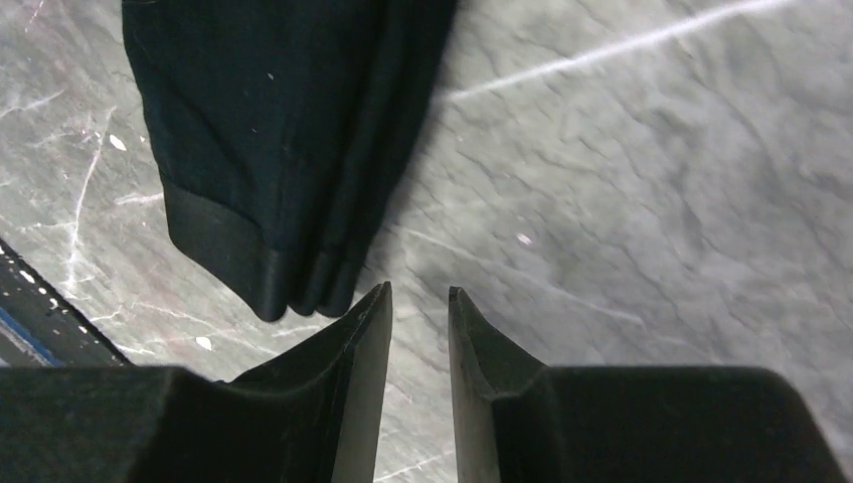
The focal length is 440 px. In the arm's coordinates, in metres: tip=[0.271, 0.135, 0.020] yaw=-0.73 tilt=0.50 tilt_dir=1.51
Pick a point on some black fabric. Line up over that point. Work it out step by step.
Black fabric: pixel (286, 83)
Where the gripper would land: (430, 274)
Gap right in the image ≈ -0.029 m
Gap up in the image ≈ 0.070 m
Image right, in the arm's axes = (cos(yaw), sin(yaw)) = (cos(-0.73), sin(-0.73)) = (0.745, -0.667)
Image up, in the arm's axes = (-sin(yaw), cos(yaw)) = (0.667, 0.745)
Move = gap right × image right + gap up × image up = -0.029 × (0.745, -0.667) + 0.070 × (0.667, 0.745) = (0.025, 0.071) m
Goal = tip + move = (0.271, 0.135) + (0.025, 0.071) = (0.296, 0.206) m
Length of the move = √(0.025² + 0.071²) = 0.075 m
Lined up before moving (within 0.02 m)? 0.075 ≥ 0.02, so no
